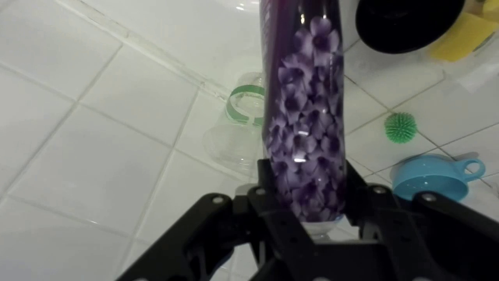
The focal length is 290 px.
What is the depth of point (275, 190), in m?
0.140
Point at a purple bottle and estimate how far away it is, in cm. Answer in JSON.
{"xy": [302, 46], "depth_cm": 13.3}
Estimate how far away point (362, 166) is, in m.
0.482
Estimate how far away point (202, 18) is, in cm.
32.1
